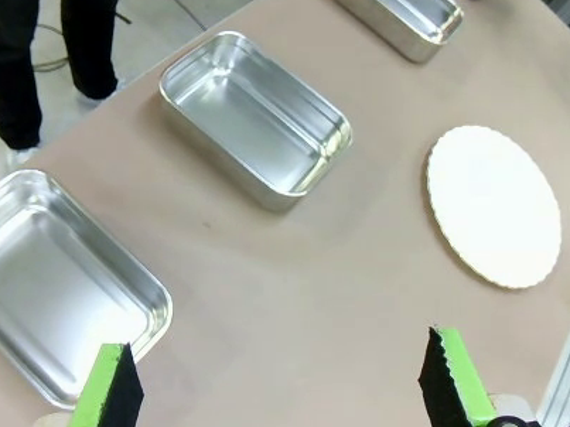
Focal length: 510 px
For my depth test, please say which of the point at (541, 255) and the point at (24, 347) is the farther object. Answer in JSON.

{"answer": "point at (541, 255)"}

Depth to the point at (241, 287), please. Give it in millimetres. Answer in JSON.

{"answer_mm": 475}

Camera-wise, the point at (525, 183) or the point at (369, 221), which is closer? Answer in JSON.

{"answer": "point at (369, 221)"}

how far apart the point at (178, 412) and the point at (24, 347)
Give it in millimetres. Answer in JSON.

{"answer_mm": 143}

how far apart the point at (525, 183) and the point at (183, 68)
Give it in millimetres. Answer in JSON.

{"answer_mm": 475}

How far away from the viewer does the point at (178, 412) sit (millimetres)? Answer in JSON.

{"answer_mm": 411}

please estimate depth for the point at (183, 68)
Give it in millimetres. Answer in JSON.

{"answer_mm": 506}

